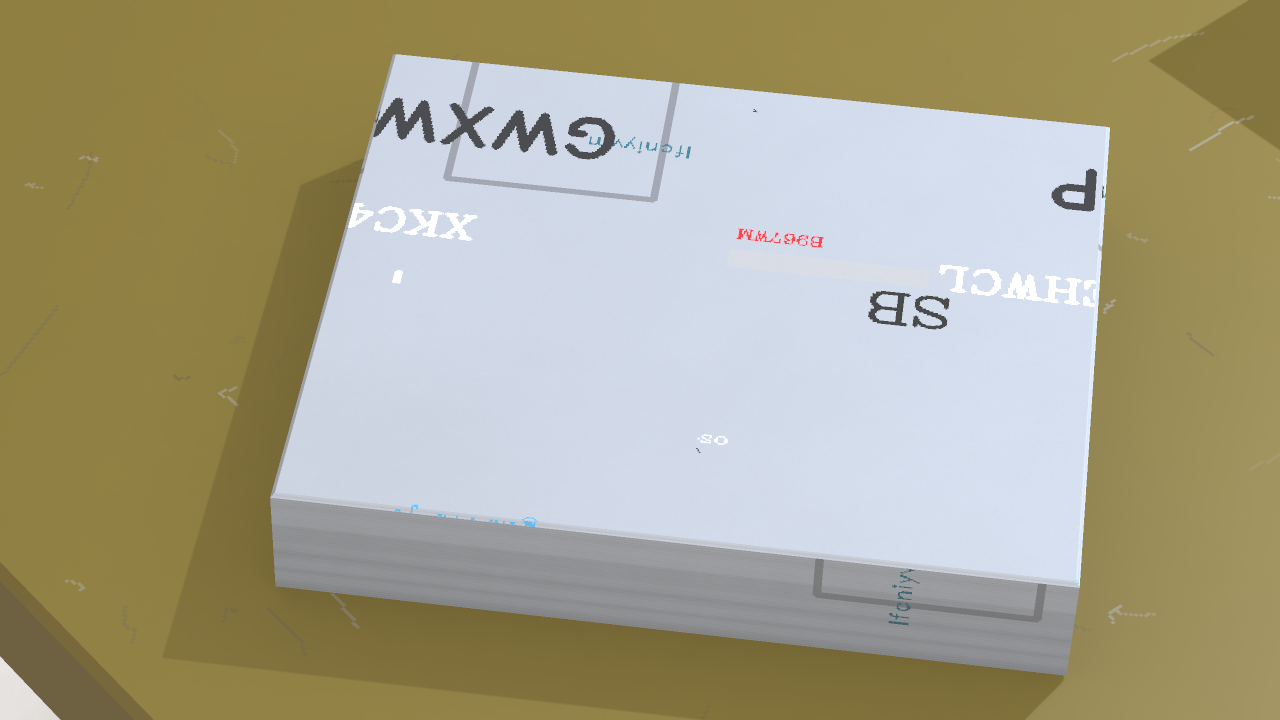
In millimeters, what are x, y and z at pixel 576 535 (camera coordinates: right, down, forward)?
(-12, 34, 742)

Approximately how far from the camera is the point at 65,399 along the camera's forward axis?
0.801m

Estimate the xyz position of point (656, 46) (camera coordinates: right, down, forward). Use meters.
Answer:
(0.004, -0.072, 0.888)

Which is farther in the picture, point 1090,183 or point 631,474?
point 1090,183

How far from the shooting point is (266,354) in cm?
81.2

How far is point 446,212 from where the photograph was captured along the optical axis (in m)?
0.805

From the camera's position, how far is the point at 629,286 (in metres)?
0.790

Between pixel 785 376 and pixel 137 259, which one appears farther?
pixel 137 259

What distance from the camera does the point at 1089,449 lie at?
79.7cm

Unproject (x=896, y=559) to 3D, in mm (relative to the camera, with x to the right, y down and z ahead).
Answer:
(49, 38, 737)

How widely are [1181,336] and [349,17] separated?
0.208 meters

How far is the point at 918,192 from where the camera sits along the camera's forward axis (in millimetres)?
813

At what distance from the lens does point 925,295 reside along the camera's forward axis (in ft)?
2.593

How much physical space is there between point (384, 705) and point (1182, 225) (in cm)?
21.9

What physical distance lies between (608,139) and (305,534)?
0.122 m

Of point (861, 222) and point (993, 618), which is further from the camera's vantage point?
point (861, 222)

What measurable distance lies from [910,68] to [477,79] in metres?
0.108

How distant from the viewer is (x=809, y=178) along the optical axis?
81.6cm

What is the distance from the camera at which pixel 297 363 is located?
810 mm

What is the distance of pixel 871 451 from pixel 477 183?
110 millimetres

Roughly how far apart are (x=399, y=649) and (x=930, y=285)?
0.439 feet
